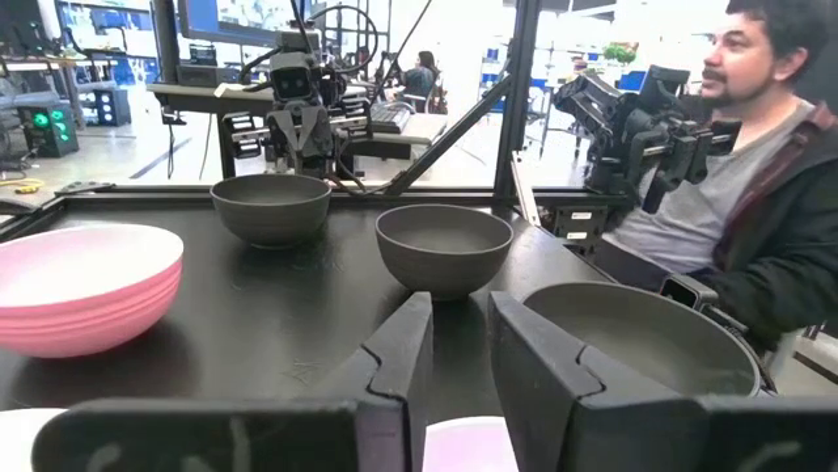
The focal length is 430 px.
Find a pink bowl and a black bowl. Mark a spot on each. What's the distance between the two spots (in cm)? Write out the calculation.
Pink bowl: pixel (466, 443), depth ≈ 21.0 cm
Black bowl: pixel (464, 261), depth ≈ 39.0 cm
Difference in the image plane ≈ 8.3 cm
Depth difference = 39.0 - 21.0 = 18.0 cm
Distance = √(difference in the image plane² + depth difference²) = √(8.3² + 18.0²) = 19.8 cm
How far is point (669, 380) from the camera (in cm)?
30.7
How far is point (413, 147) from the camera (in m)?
1.141
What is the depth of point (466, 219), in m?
0.525
